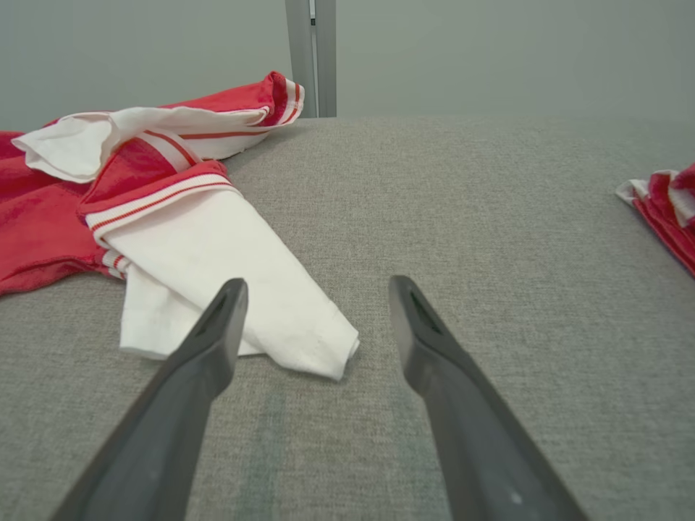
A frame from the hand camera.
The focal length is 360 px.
- the point at (194, 221) observed depth (m): 0.166
- the point at (538, 426)–the point at (228, 113) distance (m): 0.244
- the point at (267, 295)–the point at (87, 383) distance (m): 0.084
- measured depth of the point at (228, 113) (m): 0.238
